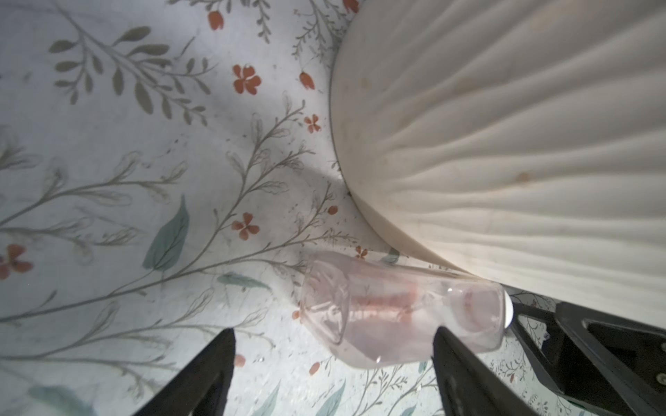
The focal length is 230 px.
Operator: Identify whichever of the spot at pixel x=258, y=62 and the spot at pixel x=515, y=52 lies farther from the camera.
Robot: The spot at pixel x=258, y=62
Operator: The spot at pixel x=483, y=94 is how far from the spot at pixel x=285, y=74? Round it.
Robot: 0.12 m
Operator: How far away from the viewer does the spot at pixel x=483, y=94 sit? Round it.
Robot: 0.07 m
Operator: Which has the larger distance to the camera, the spot at pixel x=285, y=74 or the spot at pixel x=585, y=271?
Robot: The spot at pixel x=285, y=74
Operator: What is the distance between the camera and the spot at pixel x=518, y=56? Round it.
Robot: 0.06 m
Operator: What's the depth of the spot at pixel x=316, y=202 in this frame? Round it.
Robot: 0.16 m
